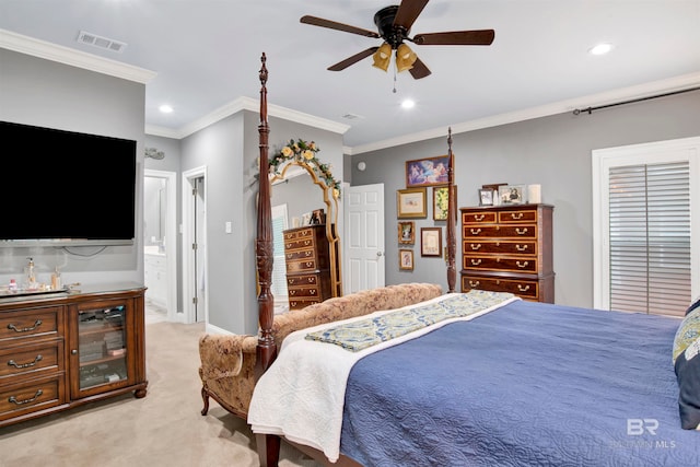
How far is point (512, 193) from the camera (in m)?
4.254
